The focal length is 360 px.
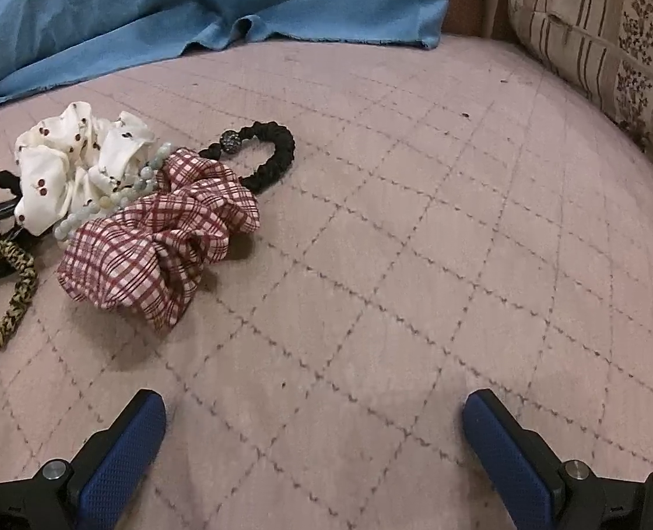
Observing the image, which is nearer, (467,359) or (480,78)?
(467,359)

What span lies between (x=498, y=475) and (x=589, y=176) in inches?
8.71

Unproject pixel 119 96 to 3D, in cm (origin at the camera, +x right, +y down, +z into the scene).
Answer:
(-18.2, -15.5, 25.6)

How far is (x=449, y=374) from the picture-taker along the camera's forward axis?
113 mm

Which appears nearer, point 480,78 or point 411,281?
point 411,281

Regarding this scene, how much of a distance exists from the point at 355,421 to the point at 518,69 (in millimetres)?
433

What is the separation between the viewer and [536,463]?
6.3 cm

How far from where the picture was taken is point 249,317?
12.7 cm

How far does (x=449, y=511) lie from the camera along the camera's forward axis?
0.08 m

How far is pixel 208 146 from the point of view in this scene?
0.20m

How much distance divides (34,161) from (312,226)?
0.463 ft

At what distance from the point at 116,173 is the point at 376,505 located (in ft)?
0.54

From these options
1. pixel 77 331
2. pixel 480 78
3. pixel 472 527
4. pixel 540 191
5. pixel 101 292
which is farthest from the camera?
pixel 480 78

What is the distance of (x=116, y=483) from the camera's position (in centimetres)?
6.3

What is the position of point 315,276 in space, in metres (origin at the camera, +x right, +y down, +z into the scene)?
(-0.004, 0.005, 0.139)

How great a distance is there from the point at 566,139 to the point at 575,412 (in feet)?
0.74

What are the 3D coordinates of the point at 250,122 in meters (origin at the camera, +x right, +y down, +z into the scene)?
(-0.048, -0.092, 0.214)

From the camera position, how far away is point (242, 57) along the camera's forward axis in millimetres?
299

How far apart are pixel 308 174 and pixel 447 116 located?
0.396 ft

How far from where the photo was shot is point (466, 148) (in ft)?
0.66

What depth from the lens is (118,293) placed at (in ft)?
0.32

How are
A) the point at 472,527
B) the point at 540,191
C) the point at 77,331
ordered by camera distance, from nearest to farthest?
1. the point at 472,527
2. the point at 77,331
3. the point at 540,191

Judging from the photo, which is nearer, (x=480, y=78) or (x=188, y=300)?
(x=188, y=300)
